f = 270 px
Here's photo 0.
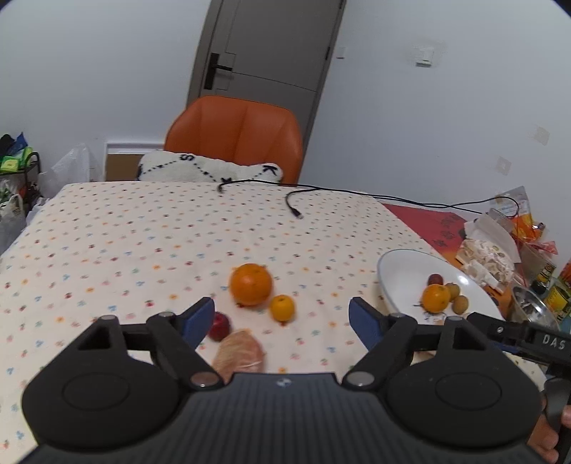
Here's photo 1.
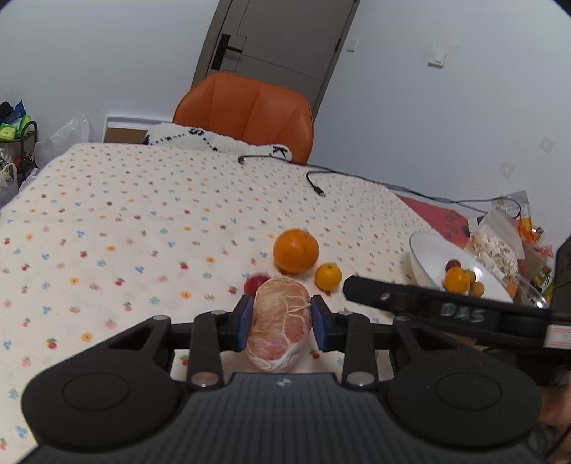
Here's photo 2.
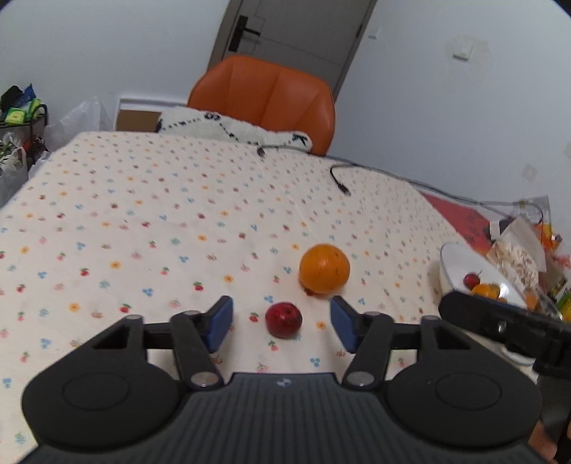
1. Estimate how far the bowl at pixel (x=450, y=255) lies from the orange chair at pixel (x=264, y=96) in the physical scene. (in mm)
Best guess: 759 mm.
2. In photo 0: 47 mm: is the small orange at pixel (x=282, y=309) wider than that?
nope
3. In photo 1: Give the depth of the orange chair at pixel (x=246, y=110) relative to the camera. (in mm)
That's 854 mm.
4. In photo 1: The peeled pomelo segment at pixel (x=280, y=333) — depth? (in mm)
Depth: 125 mm.
